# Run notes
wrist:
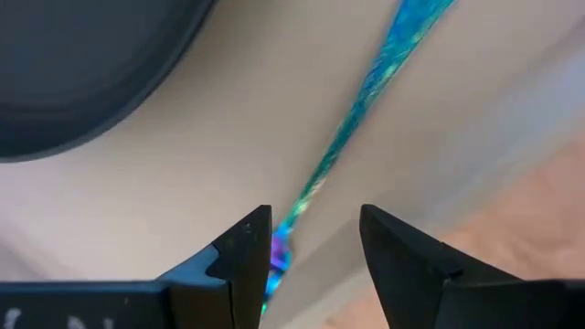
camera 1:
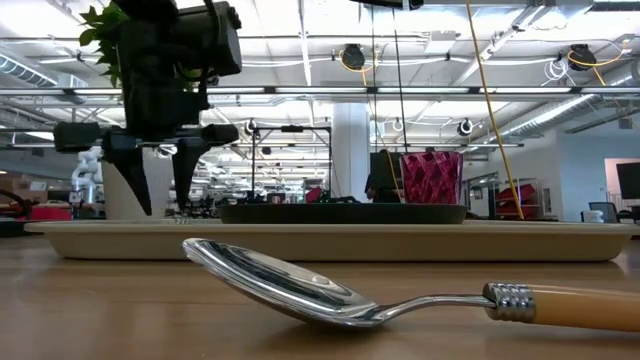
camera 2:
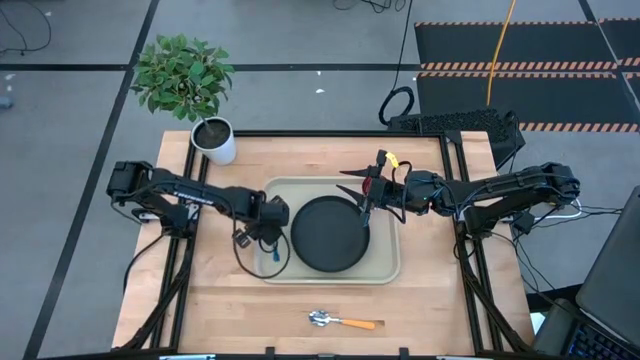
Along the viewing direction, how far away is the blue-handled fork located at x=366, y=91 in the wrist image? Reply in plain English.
The depth of the blue-handled fork located at x=366, y=91 in the wrist image is 12.4 cm.

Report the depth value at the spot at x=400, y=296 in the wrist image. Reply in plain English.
Along the camera's viewing axis, the spot at x=400, y=296 in the wrist image is 7.9 cm out.

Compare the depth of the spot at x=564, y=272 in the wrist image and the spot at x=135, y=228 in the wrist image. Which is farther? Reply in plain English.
Comparing how far the spot at x=564, y=272 in the wrist image and the spot at x=135, y=228 in the wrist image are from the camera, the farther is the spot at x=135, y=228 in the wrist image.

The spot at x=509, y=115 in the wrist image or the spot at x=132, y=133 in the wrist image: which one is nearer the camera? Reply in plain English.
Looking at the spot at x=509, y=115 in the wrist image and the spot at x=132, y=133 in the wrist image, what sits nearer the lens is the spot at x=509, y=115 in the wrist image.

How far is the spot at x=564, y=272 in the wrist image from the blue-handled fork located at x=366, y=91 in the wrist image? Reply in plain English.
The distance of the spot at x=564, y=272 in the wrist image from the blue-handled fork located at x=366, y=91 in the wrist image is about 12.5 cm.

